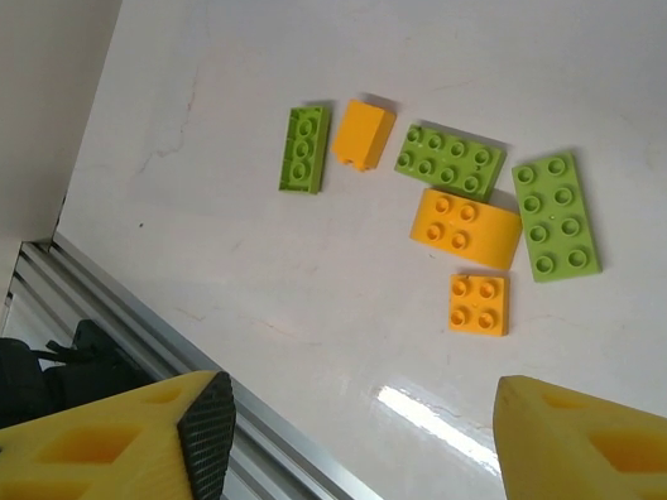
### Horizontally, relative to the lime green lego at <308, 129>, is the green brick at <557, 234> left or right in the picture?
Right

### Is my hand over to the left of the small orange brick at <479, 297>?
Yes

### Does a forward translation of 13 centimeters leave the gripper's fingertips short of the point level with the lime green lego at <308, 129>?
Yes

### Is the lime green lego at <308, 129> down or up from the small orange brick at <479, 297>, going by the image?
Up

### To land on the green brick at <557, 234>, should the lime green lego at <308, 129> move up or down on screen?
Down

